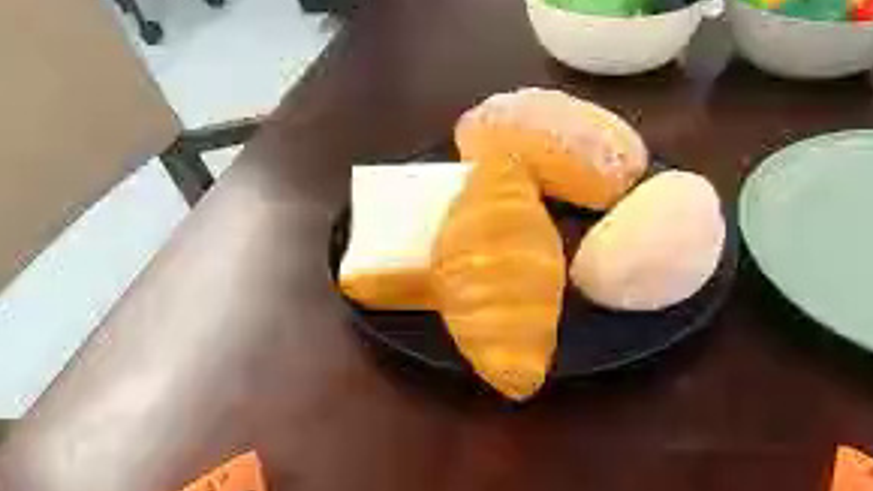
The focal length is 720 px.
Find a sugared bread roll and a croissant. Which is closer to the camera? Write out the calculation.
Sugared bread roll: pixel (651, 254), depth ≈ 39.5 cm
Croissant: pixel (498, 251), depth ≈ 35.1 cm
Compare the depths: 35.1 < 39.5
Closer: croissant
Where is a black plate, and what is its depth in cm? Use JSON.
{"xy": [603, 341], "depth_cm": 39.2}
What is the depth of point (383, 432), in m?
0.360
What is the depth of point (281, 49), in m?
2.534
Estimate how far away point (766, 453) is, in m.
0.350
